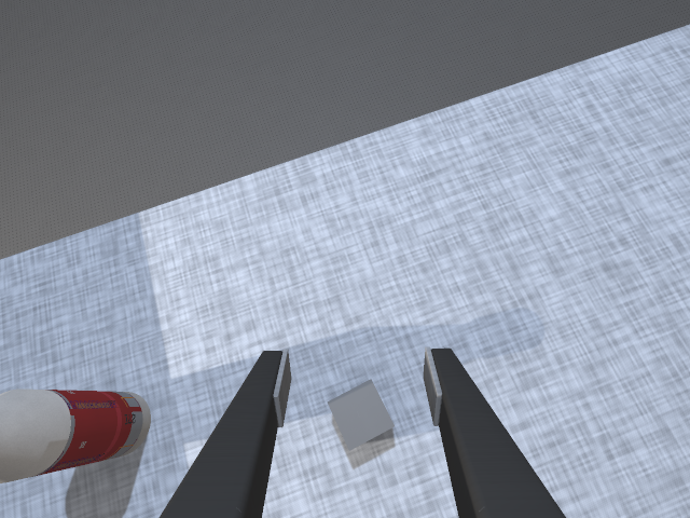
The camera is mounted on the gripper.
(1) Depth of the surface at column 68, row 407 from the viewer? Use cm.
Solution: 30.0 centimeters
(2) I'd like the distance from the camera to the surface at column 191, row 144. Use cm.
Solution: 128.4 centimeters
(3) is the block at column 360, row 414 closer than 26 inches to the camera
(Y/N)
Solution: Y
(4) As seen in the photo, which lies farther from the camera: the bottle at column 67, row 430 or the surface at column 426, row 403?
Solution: the surface at column 426, row 403
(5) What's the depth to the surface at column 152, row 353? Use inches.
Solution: 16.6 inches
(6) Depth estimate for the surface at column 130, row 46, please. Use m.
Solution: 1.435 meters
